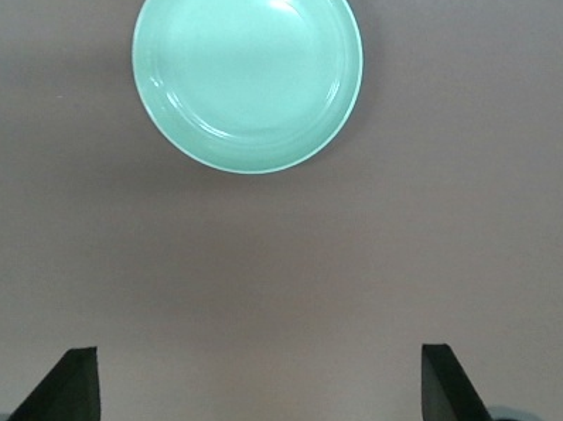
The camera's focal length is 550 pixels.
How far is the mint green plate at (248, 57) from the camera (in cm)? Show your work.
Physical span ≈ 19.8 cm
Edges: (132, 57), (362, 57)
Span in pixels = 362 − 132 = 230 px
Depth = focal length × physical span ÷ span in pixels = 550 × 19.8 ÷ 230 = 47.3 cm
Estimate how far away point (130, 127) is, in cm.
51.7
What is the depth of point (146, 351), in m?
0.589
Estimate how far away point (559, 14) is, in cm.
46.5
